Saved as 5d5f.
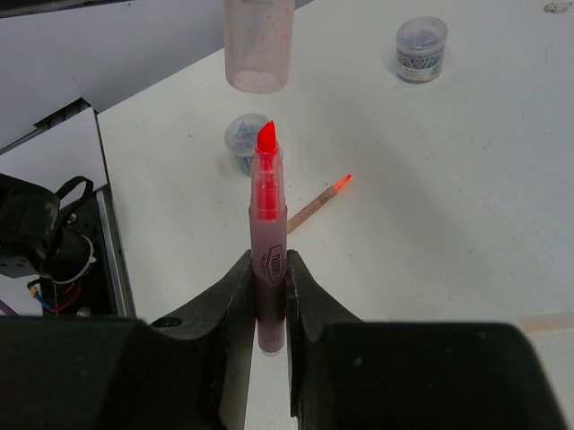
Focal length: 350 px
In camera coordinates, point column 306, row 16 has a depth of 57.6 cm.
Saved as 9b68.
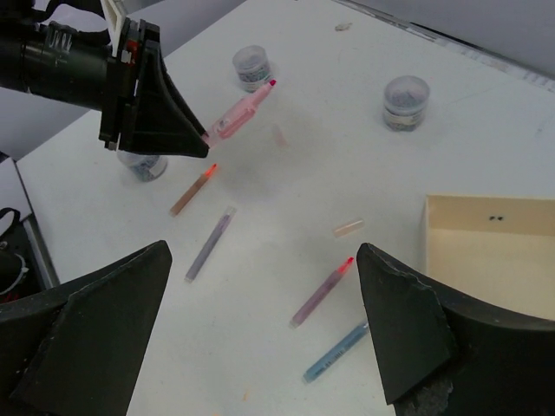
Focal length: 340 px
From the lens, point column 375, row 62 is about 56.8 cm away.
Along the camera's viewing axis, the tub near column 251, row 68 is 56.2 cm out.
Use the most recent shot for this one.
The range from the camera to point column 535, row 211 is 33.6 cm.
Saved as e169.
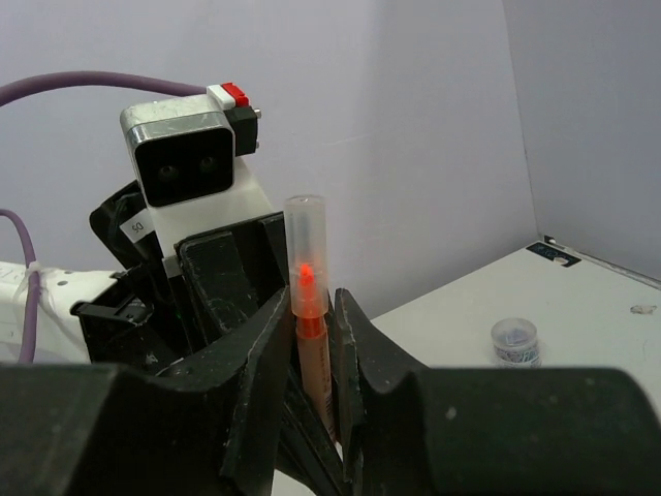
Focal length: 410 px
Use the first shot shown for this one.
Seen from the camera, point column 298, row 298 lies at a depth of 9.3 cm.
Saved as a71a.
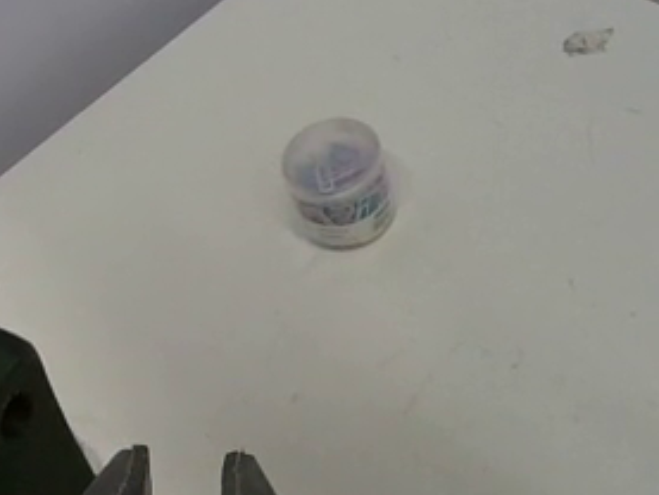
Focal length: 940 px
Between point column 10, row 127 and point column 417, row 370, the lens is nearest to point column 417, row 370.
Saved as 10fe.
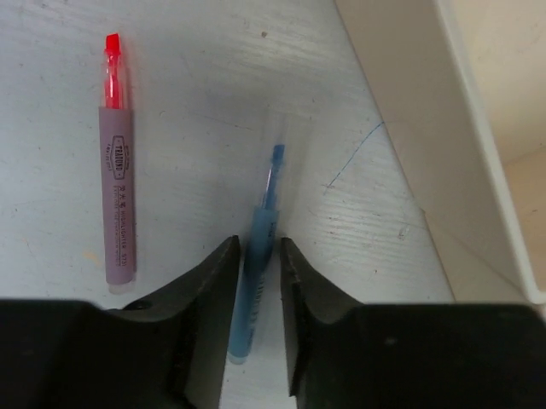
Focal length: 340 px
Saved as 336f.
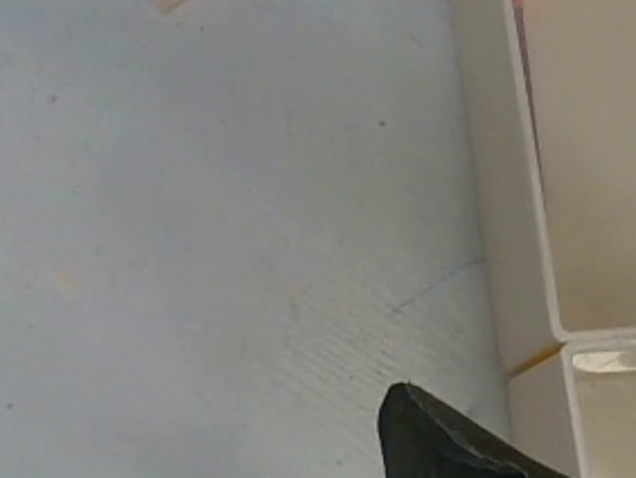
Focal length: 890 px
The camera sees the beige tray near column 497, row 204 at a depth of 27.3 cm.
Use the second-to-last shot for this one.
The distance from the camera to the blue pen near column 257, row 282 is 15.2 cm.
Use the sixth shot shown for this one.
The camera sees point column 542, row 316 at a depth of 22.7 cm.
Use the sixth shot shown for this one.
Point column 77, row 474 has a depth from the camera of 27.7 cm.
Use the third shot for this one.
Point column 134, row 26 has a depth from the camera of 57.1 cm.
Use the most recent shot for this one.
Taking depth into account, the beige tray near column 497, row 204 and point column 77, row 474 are 15.7 cm apart.
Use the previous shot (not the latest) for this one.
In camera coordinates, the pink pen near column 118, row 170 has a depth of 13.5 cm.
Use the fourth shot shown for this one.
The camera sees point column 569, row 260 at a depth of 50.6 cm.
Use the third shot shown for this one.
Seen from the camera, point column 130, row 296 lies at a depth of 29.5 cm.
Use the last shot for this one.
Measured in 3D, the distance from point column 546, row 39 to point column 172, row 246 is 14.3 cm.
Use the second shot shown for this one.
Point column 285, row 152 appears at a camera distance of 52.1 cm.
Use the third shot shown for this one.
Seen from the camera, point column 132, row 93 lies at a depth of 59.6 cm.
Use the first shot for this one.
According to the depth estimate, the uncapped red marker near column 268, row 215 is 9.7 cm from the camera.
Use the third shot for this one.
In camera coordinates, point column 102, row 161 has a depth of 61.7 cm.
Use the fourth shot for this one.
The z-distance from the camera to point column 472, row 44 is 61.6 cm.
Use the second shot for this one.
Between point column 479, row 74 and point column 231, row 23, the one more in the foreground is point column 479, row 74.
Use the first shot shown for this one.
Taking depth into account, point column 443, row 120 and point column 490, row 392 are 44.5 cm apart.
